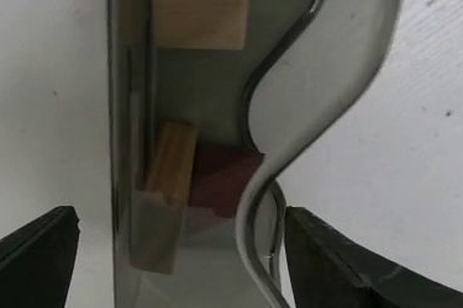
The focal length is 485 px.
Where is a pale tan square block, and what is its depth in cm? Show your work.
Position in the image: (201, 2)
Edge pixels: (152, 1), (248, 3)
Span in pixels = sqrt((248 - 152)**2 + (3 - 1)**2) = 96 px
Actual span ~ 3.1 cm
Depth = focal length * actual span / span in pixels = 485 * 3.1 / 96 = 15.7 cm
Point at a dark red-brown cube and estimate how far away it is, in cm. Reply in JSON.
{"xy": [226, 180], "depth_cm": 20.0}
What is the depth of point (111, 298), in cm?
25.3
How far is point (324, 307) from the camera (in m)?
0.101
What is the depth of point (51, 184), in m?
0.217
